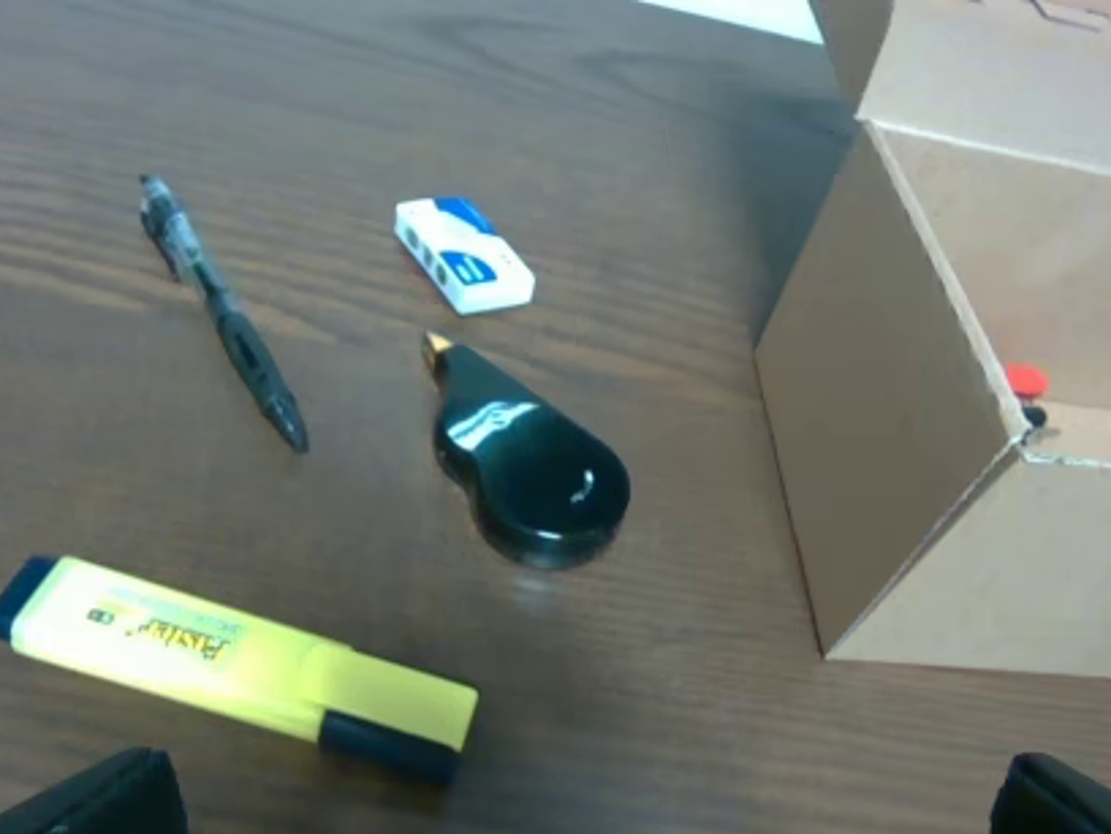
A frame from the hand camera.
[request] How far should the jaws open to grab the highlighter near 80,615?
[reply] 0.023 m, roughly.
